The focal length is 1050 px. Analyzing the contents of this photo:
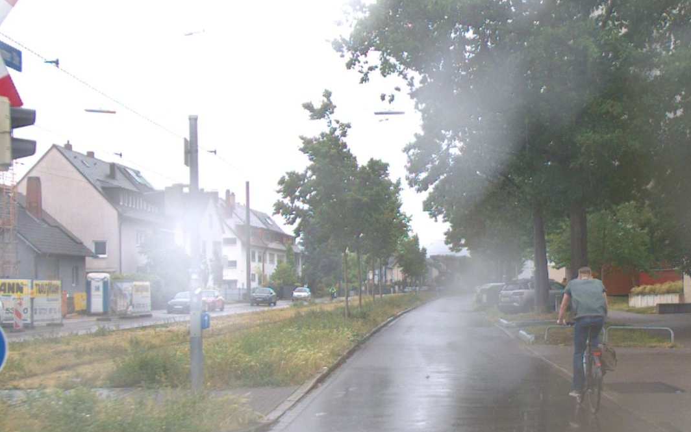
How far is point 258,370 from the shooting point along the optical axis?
54.3 feet

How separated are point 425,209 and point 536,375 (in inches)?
2059

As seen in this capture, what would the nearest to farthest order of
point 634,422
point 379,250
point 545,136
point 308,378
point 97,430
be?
point 97,430 < point 634,422 < point 308,378 < point 545,136 < point 379,250

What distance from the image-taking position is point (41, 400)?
11363 millimetres

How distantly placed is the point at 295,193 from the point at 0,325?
26.4m

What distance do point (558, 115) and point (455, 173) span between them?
13.6 meters

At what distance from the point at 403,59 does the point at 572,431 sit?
51.7 feet

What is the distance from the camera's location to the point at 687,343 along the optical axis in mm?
24838

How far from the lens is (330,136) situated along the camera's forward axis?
36327mm

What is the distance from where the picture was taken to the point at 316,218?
34564 millimetres

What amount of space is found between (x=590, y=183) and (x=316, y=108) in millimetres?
10639

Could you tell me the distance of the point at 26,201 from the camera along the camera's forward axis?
32.4 ft

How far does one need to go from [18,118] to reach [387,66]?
21.1 m

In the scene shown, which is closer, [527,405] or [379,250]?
[527,405]

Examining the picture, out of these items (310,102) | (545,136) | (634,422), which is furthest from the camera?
(310,102)

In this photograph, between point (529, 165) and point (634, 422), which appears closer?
point (634, 422)

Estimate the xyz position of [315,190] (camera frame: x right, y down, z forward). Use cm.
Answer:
(-96, -79, 3541)

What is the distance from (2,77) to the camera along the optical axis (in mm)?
9970

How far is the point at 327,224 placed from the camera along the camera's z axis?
3640 centimetres

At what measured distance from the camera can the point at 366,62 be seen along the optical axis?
30612mm

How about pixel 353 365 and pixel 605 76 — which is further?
pixel 605 76

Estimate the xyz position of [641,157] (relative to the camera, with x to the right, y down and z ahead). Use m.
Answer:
(7.65, -1.47, 26.61)

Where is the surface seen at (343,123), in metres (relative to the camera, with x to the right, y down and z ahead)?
(-0.04, -2.98, 35.73)
